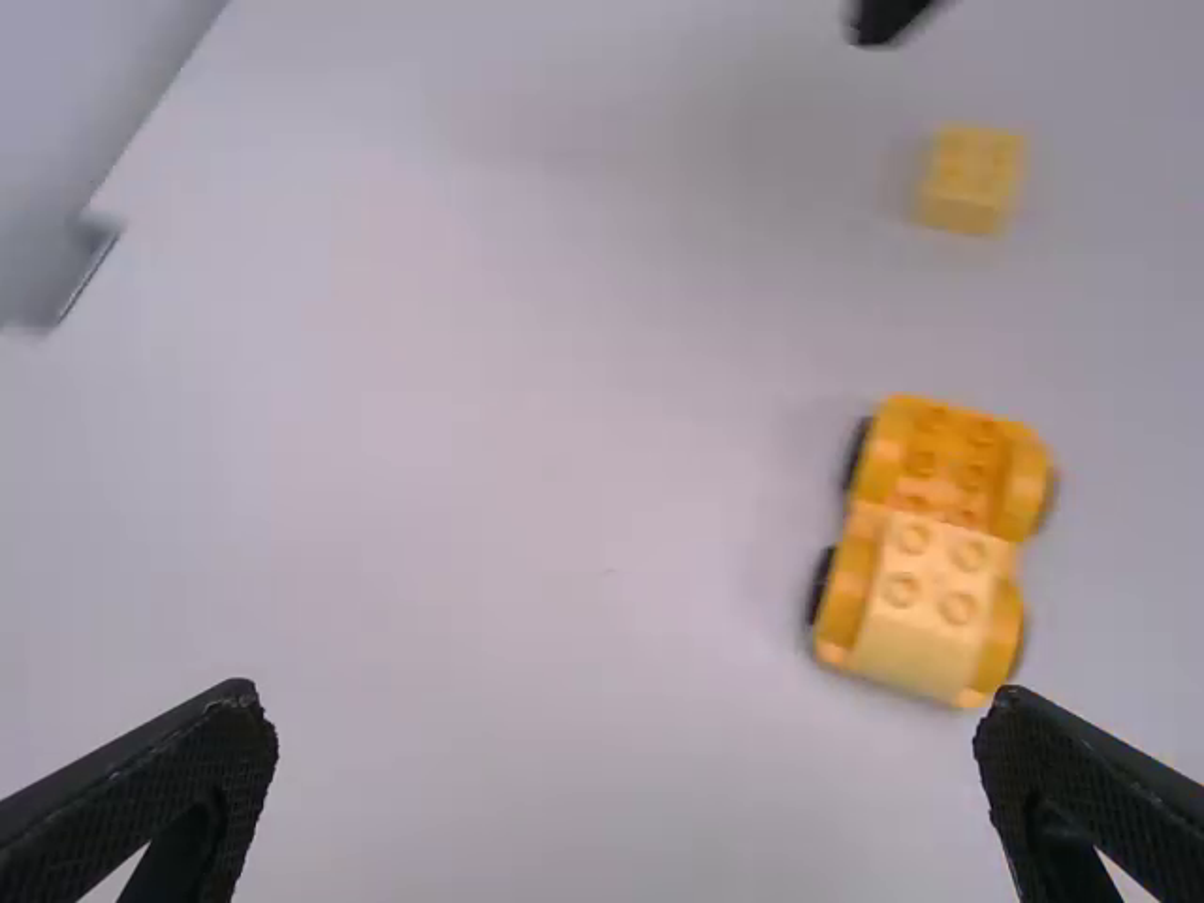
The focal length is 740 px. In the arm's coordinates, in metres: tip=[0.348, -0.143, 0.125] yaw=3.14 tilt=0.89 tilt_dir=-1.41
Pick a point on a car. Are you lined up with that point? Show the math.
Car: at (913, 606)
Spot straight below the gripper: (721, 757)
Gap right in the picture ≈ 0.060 m
Gap up in the picture ≈ 0.038 m
Picture right, in the arm's axes = (cos(yaw), sin(yaw)) = (cos(3.14), sin(3.14)) = (-1.000, 0.002)
Picture up, in the arm's axes = (-sin(yaw), cos(yaw)) = (-0.002, -1.000)
Move = gap right × picture right + gap up × picture up = 0.060 × (-1.000, 0.002) + 0.038 × (-0.002, -1.000) = (-0.060, -0.038) m
New position = tip + move = (0.348, -0.143) + (-0.060, -0.038) = (0.288, -0.181) m
Distance to move = √((-0.060)² + (-0.038)²) = 0.071 m
Lined up (within 0.02 m)? 0.071 ≥ 0.02, so no
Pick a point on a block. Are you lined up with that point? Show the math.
Block: at (975, 164)
Spot straight below the gripper: (721, 757)
Gap right in the picture ≈ 0.113 m
Gap up in the picture ≈ 0.208 m
Picture right, in the arm's axes = (cos(yaw), sin(yaw)) = (cos(3.14), sin(3.14)) = (-1.000, 0.002)
Picture up, in the arm's axes = (-sin(yaw), cos(yaw)) = (-0.002, -1.000)
Move = gap right × picture right + gap up × picture up = 0.113 × (-1.000, 0.002) + 0.208 × (-0.002, -1.000) = (-0.113, -0.208) m
New position = tip + move = (0.348, -0.143) + (-0.113, -0.208) = (0.235, -0.351) m
Distance to move = √((-0.113)² + (-0.208)²) = 0.237 m
Lined up (within 0.02 m)? 0.237 ≥ 0.02, so no
